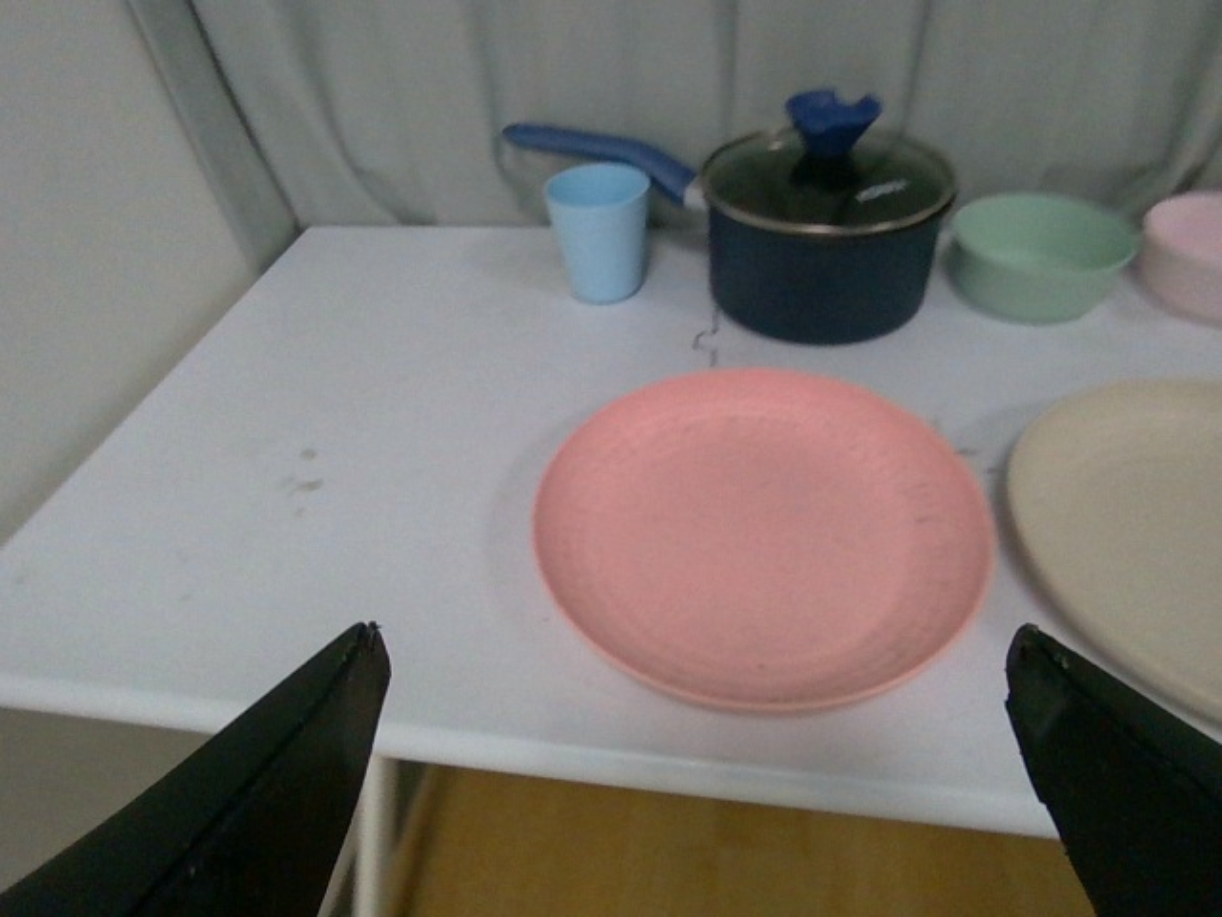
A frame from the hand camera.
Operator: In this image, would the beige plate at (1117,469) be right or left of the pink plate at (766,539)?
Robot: Right.
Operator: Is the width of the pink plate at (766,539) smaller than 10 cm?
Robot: No.
